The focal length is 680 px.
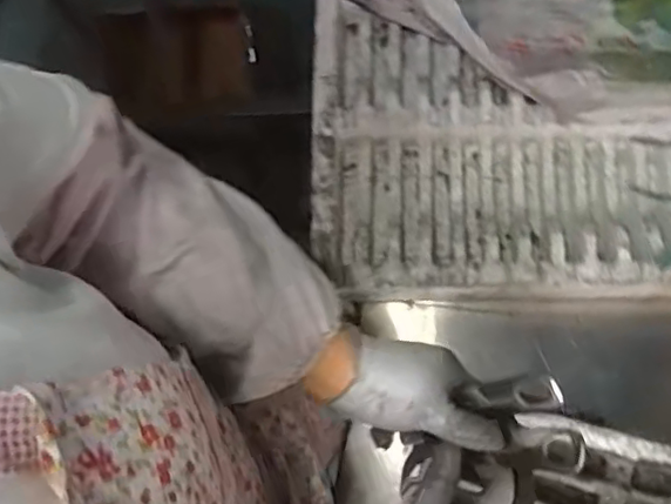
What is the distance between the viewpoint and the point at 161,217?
41.7 centimetres

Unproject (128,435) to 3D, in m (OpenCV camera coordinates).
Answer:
(-0.072, 0.065, 0.256)

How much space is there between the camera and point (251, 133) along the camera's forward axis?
3.111ft

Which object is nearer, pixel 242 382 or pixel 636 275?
pixel 242 382

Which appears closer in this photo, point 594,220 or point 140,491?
point 140,491

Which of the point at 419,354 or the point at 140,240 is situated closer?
the point at 140,240

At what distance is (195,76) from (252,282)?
107.9 cm

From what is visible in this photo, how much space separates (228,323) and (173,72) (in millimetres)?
1067

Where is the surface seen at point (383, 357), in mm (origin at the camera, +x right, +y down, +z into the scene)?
(33, 67, 435)

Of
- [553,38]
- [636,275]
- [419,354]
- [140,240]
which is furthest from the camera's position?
[553,38]

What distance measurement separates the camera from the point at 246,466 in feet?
1.395

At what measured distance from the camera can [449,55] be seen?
77.1 centimetres

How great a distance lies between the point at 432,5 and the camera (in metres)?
0.627

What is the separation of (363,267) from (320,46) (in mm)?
252

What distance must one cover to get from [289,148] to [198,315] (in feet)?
1.808

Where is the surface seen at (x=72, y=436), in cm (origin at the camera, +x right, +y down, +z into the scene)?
(-8.4, 6.1, 23.9)

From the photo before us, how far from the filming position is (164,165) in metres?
0.433

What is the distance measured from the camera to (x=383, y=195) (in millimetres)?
757

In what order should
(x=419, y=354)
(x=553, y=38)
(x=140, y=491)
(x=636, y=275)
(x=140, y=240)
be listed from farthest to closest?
(x=553, y=38) → (x=636, y=275) → (x=419, y=354) → (x=140, y=240) → (x=140, y=491)

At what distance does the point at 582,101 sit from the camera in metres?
0.677

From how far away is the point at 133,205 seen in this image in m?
0.411

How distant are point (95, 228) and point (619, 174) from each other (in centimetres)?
55.0

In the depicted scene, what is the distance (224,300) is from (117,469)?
0.190m
